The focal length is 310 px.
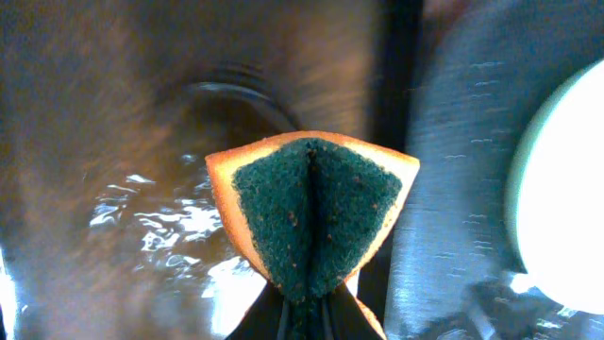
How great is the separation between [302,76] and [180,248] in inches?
4.31

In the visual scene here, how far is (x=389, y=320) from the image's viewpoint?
0.21m

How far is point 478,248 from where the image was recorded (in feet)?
0.71

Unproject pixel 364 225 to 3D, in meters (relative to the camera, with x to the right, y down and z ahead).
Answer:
(0.015, 0.013, 0.074)

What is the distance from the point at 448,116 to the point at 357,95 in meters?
0.06

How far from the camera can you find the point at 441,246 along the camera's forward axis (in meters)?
0.21

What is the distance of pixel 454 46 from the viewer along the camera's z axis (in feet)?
0.58

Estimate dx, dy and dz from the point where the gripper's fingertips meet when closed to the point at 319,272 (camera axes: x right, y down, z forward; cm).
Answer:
(0.5, -0.9, -2.1)

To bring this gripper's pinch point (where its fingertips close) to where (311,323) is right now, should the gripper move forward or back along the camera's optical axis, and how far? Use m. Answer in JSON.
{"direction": "back", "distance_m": 0.024}

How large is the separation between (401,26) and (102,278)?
0.20 meters

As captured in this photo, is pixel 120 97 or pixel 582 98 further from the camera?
pixel 582 98

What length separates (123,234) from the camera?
15.1 centimetres

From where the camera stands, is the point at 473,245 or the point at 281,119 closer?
the point at 281,119

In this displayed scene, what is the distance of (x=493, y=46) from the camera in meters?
0.18

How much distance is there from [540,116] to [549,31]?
54 mm

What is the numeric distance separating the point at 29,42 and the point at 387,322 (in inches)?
9.62

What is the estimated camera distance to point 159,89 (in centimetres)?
14.1

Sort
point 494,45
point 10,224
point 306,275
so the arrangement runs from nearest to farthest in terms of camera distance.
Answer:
1. point 306,275
2. point 10,224
3. point 494,45

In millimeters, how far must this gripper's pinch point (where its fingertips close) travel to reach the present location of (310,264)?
23

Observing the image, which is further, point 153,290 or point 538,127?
point 538,127

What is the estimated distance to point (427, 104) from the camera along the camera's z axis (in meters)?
0.18

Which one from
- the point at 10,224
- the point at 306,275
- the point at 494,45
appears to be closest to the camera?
the point at 306,275

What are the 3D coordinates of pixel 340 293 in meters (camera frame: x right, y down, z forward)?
(0.009, 0.029, 0.072)

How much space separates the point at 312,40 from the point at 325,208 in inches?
4.25

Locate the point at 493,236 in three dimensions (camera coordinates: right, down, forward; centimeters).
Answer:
(13.6, 4.7, 21.9)

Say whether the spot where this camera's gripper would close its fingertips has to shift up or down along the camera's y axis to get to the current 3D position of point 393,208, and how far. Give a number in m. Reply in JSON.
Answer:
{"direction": "up", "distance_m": 0.025}

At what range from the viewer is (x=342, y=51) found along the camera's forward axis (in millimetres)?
160
